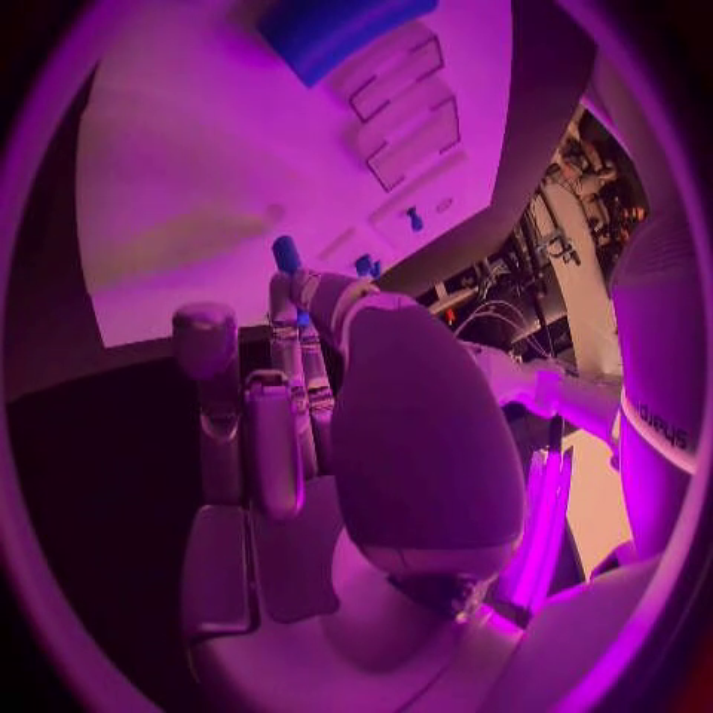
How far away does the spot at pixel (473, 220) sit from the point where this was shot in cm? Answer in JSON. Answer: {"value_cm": 28.2}
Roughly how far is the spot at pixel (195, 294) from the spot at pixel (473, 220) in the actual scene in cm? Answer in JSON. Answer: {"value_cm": 41.6}
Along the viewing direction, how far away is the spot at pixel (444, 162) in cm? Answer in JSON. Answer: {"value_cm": 14.0}
